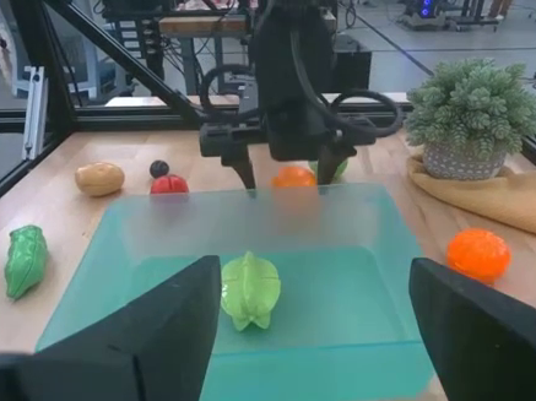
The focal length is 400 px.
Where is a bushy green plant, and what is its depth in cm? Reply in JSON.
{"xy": [476, 112], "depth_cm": 41.1}
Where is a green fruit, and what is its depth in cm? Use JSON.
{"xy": [249, 275], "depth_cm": 31.7}
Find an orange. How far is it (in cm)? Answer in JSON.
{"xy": [478, 250], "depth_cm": 35.1}
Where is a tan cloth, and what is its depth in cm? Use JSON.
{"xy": [528, 200], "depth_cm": 42.6}
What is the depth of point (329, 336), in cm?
31.5
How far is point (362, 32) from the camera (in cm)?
447.3
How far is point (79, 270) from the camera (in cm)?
28.5
